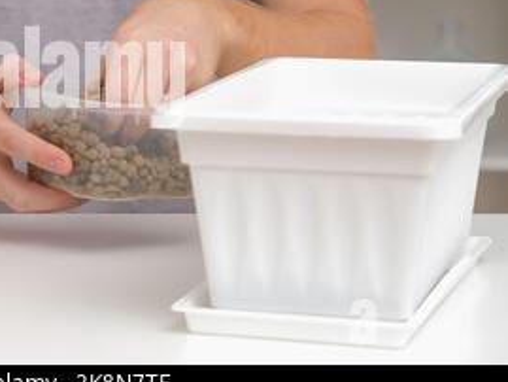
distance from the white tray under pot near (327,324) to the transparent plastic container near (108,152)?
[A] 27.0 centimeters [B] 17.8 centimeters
[A] 27.0 centimeters

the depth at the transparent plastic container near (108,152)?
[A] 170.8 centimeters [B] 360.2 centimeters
[A] 170.8 centimeters

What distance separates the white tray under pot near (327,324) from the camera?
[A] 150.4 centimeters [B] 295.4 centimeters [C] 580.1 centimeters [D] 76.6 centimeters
[A] 150.4 centimeters

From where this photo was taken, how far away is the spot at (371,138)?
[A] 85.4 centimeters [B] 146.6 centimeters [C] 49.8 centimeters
[B] 146.6 centimeters

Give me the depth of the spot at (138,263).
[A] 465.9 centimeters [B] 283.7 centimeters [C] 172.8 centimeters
[C] 172.8 centimeters

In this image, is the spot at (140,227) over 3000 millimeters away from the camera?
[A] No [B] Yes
[A] No

